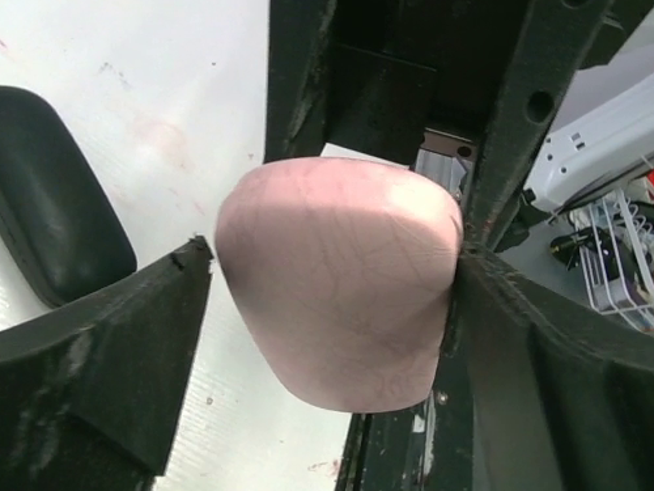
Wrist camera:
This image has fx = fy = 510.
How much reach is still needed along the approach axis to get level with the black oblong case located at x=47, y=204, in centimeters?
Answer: 11.0
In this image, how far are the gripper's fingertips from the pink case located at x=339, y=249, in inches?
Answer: 1.3
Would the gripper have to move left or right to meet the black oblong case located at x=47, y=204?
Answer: left
